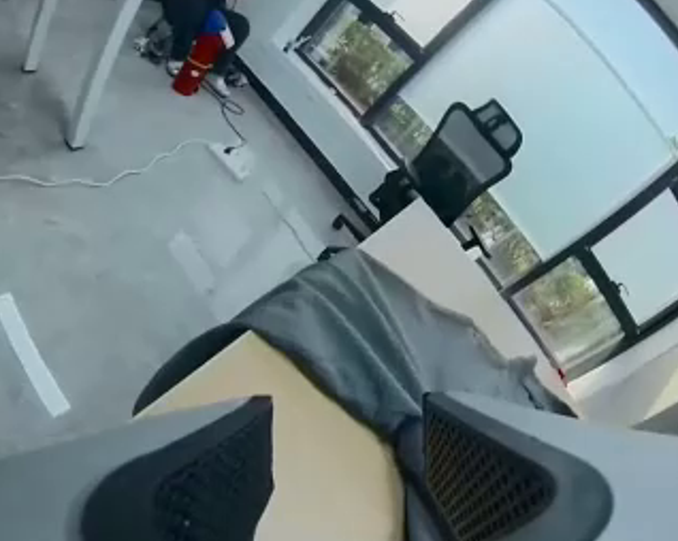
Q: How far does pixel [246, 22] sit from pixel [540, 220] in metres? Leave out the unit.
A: 2.33
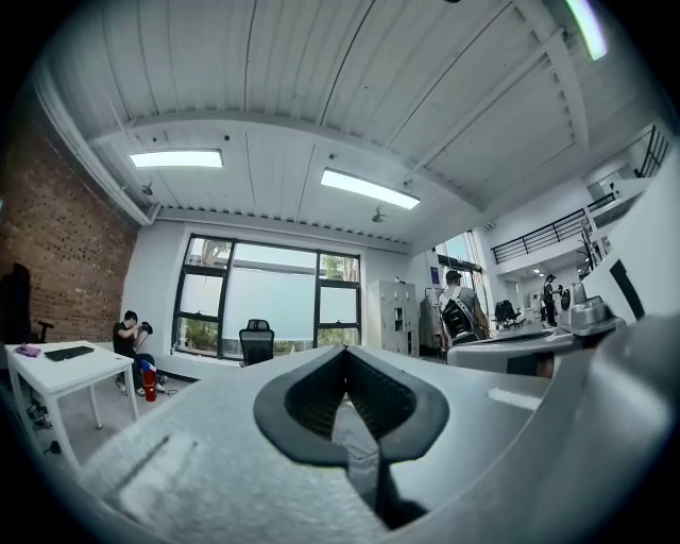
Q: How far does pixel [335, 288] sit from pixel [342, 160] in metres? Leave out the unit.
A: 2.24
